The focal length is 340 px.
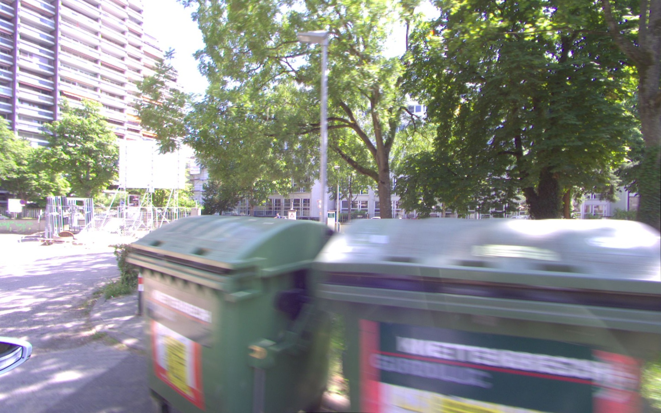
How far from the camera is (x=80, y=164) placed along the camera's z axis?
29.6 metres

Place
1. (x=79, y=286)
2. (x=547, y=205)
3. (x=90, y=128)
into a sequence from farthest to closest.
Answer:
(x=90, y=128) > (x=547, y=205) > (x=79, y=286)

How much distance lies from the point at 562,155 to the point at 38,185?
57881 mm

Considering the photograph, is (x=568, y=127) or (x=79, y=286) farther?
(x=568, y=127)

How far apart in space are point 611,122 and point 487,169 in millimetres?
4259

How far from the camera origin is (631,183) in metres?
30.6

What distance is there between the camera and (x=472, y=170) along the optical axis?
571 inches

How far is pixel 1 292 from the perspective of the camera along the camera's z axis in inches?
266

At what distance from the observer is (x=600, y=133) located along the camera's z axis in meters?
11.2

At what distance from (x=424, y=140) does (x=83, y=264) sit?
17.1m

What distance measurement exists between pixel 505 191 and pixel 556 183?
7.65ft

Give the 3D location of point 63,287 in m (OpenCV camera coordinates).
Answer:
(-5.70, 1.53, 7.20)

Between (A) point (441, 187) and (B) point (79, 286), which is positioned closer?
(B) point (79, 286)

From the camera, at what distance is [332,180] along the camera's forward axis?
67.8 feet

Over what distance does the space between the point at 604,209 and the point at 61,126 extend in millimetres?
73894

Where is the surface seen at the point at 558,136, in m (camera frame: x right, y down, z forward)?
(8.03, -2.58, 11.93)

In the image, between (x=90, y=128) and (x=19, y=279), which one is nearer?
(x=19, y=279)

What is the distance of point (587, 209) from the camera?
201ft

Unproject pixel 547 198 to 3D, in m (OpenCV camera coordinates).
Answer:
(9.28, -0.60, 14.45)

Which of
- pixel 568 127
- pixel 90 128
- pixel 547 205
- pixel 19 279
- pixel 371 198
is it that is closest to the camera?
pixel 19 279

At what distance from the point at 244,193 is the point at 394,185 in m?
39.2

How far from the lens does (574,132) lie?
12.3m

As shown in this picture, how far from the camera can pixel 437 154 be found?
16.4m
